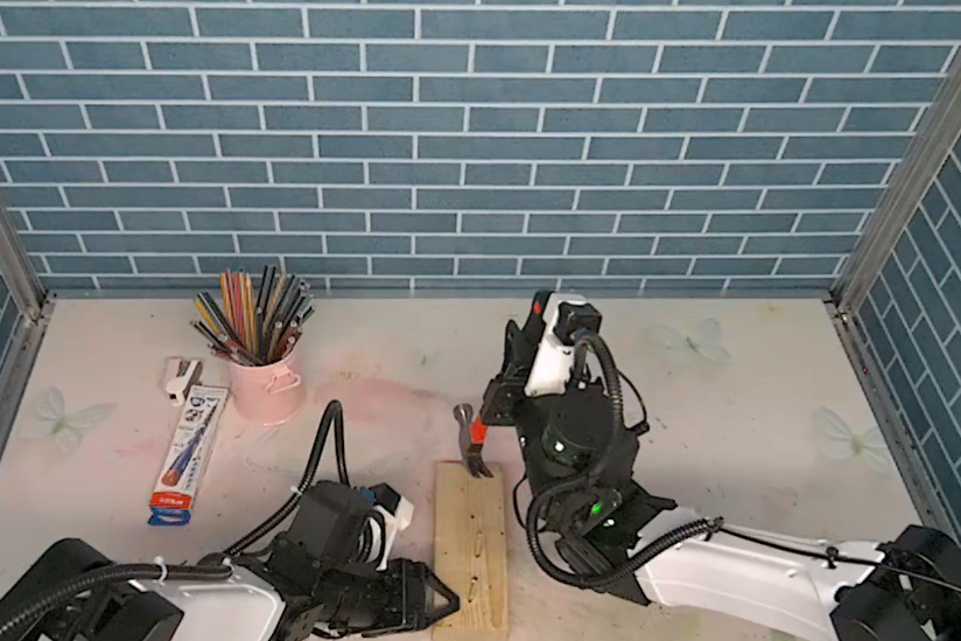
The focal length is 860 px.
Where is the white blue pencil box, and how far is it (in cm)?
(175, 490), 100.9 cm
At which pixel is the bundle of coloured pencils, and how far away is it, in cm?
(245, 319), 104.4 cm
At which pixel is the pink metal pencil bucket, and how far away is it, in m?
(265, 395), 1.032 m
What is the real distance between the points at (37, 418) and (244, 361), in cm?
31.4
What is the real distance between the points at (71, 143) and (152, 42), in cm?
19.0
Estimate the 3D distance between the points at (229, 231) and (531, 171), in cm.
42.0
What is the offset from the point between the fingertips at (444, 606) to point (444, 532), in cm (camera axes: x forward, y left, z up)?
5.1, -0.2, 6.8
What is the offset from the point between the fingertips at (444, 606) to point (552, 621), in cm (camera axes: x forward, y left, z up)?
2.6, -11.7, -2.3
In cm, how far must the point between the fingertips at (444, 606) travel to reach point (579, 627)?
14.8
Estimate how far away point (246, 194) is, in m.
1.138
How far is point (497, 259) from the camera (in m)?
1.227
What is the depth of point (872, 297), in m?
1.239
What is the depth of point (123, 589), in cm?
53.0
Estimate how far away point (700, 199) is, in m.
1.141
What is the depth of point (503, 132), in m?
1.063
